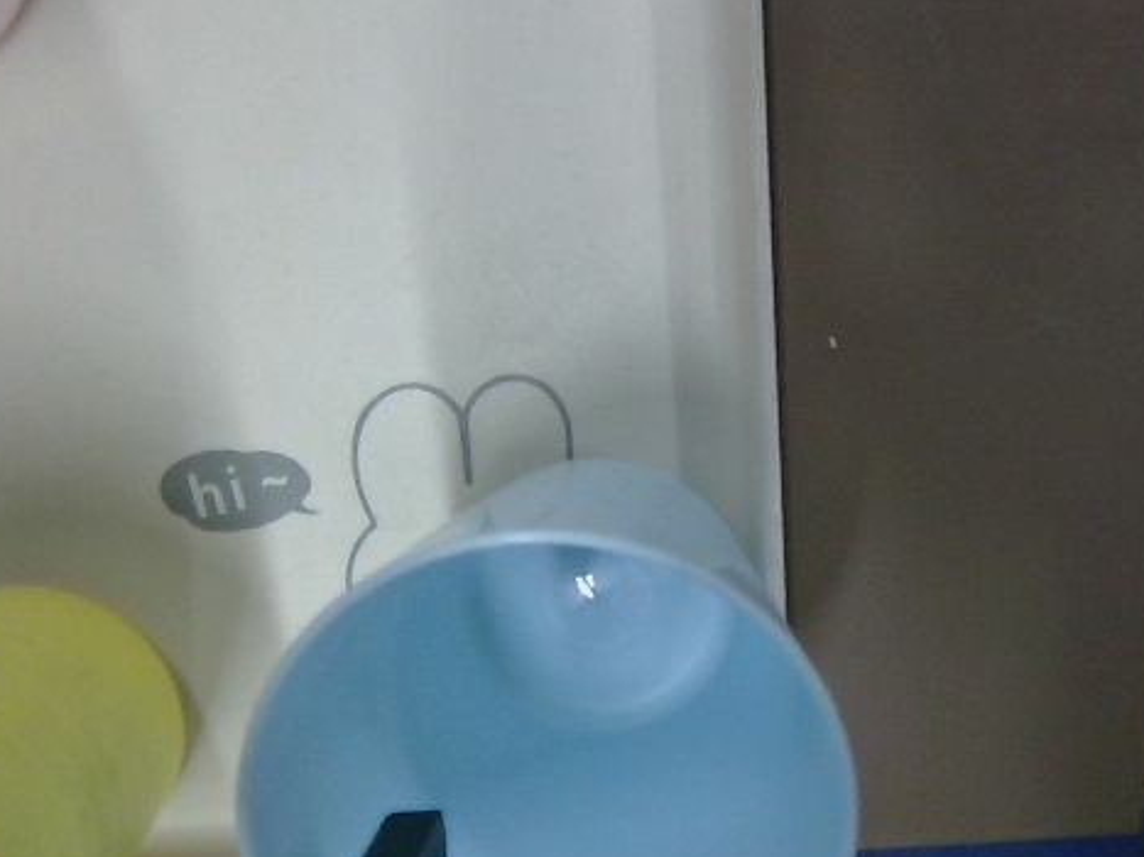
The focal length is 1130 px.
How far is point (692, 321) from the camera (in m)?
0.205
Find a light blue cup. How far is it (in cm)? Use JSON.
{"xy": [576, 677], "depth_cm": 21.5}
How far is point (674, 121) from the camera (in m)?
0.197
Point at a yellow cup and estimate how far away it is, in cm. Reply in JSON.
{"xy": [55, 708], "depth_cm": 18.5}
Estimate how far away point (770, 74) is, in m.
0.199
